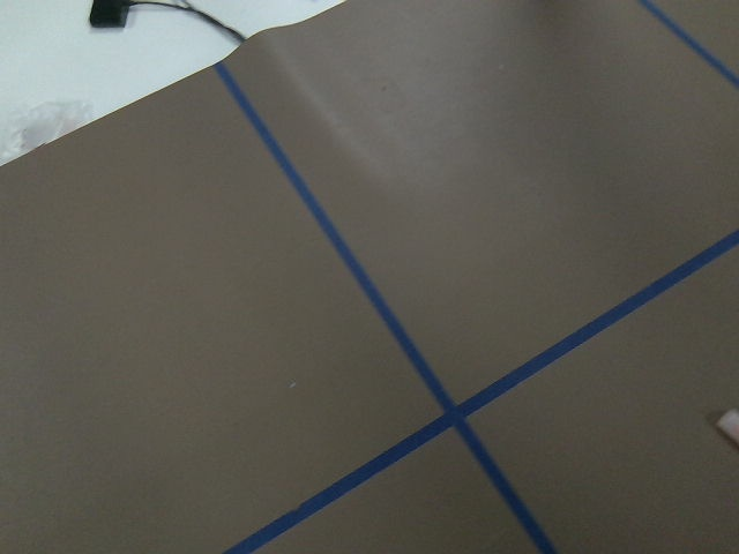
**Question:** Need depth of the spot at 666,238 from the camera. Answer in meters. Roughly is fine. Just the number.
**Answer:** 0.42

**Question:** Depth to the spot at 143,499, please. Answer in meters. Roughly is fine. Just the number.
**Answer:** 0.40

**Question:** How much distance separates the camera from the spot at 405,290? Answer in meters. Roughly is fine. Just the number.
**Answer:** 0.43

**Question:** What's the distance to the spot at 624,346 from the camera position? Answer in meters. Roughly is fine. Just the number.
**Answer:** 0.40

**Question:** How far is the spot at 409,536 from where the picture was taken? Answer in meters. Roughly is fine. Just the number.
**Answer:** 0.37

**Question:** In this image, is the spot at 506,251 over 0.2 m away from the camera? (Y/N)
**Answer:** Y

